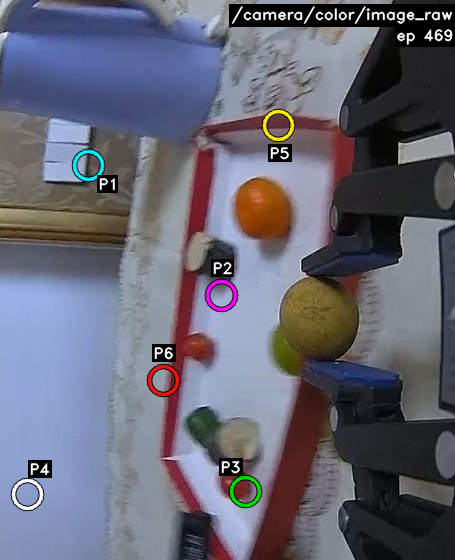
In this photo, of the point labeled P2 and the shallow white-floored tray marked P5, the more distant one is the point labeled P2.
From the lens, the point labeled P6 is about 55 centimeters away.
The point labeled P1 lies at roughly 97 centimeters from the camera.
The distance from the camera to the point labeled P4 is 99 centimeters.
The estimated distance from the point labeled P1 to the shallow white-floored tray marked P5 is 77 centimeters.
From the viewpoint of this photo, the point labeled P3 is 33 centimeters away.
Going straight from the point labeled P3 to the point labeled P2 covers 17 centimeters.
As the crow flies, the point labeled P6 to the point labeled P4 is 74 centimeters.
